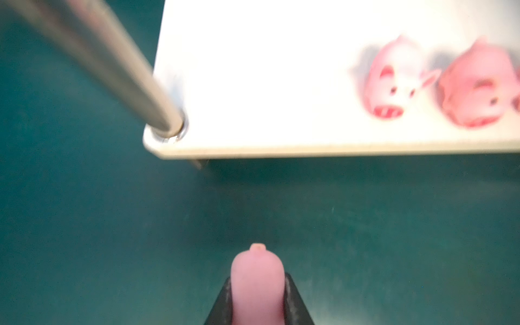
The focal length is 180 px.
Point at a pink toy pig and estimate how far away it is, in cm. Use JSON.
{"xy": [399, 77], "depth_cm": 11.4}
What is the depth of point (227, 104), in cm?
14.4
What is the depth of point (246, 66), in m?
0.151
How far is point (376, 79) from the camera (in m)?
0.124
